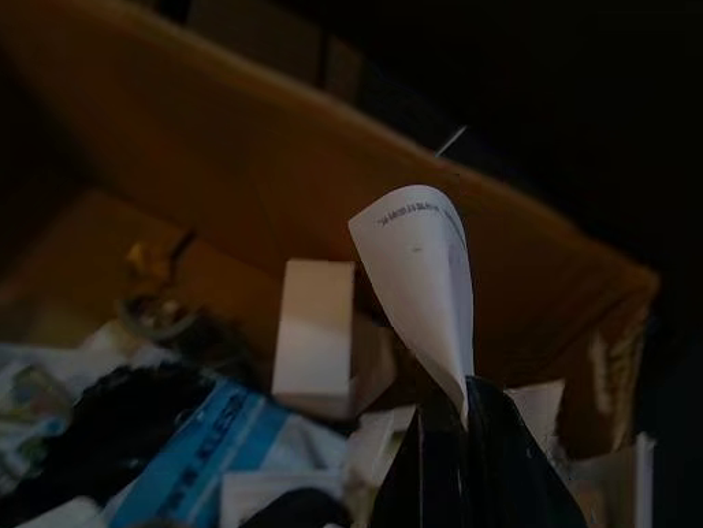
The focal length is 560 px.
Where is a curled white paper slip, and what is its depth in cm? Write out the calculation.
Location: (408, 237)
Opposite edges: (391, 193), (466, 374)
Span in the image = √((466 - 391)² + (374 - 193)²) = 196 px
Physical span ≈ 3.6 cm
Depth = focal length × physical span / span in the image = 560 × 3.6 / 196 = 10.3 cm
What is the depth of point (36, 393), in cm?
34.0
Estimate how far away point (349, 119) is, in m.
0.270
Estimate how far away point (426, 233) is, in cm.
9.8
